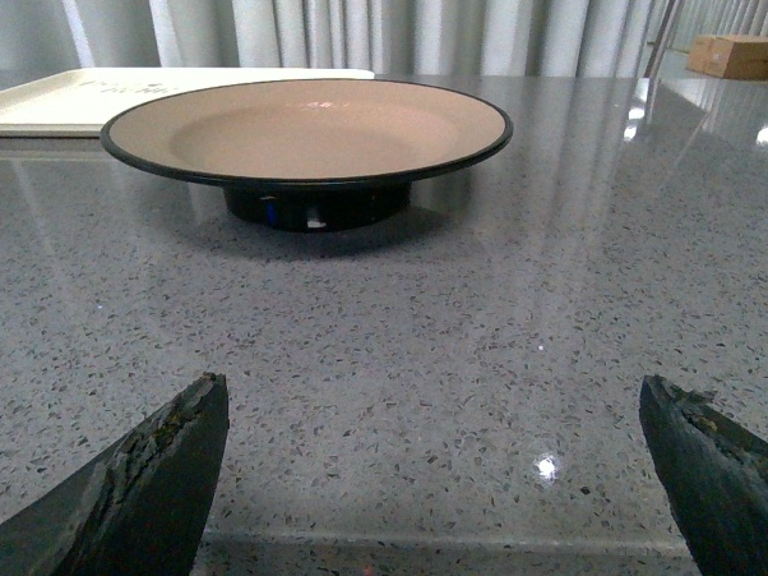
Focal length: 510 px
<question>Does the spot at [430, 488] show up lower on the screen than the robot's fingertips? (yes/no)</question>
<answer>Yes.</answer>
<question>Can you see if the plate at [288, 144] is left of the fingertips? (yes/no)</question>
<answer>Yes.</answer>
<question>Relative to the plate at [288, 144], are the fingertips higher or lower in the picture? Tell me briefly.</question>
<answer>In the picture, the fingertips appear lower than the plate at [288, 144].</answer>
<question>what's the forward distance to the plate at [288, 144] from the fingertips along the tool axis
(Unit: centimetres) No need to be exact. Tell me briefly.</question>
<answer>Close to 26 centimeters.</answer>
